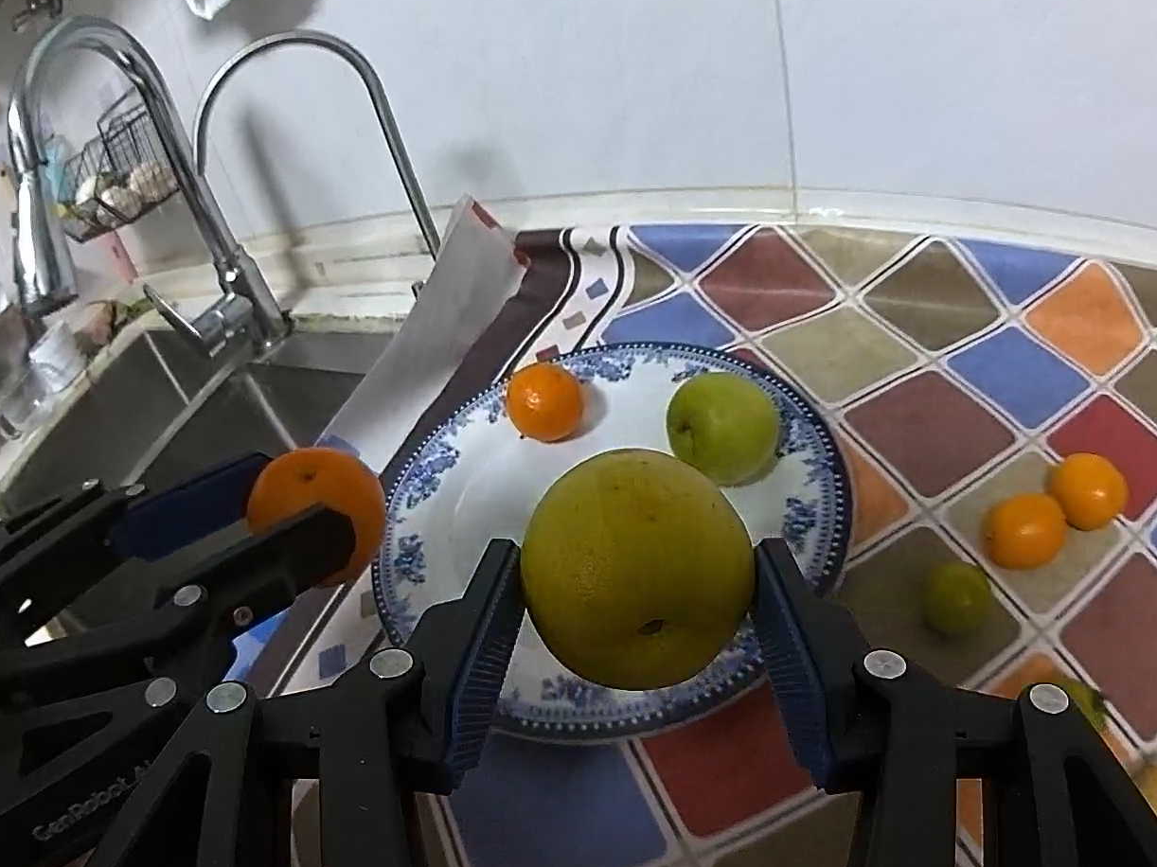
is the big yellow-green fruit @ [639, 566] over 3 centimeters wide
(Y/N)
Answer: Y
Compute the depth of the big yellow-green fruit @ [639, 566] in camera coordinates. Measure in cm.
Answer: 10.1
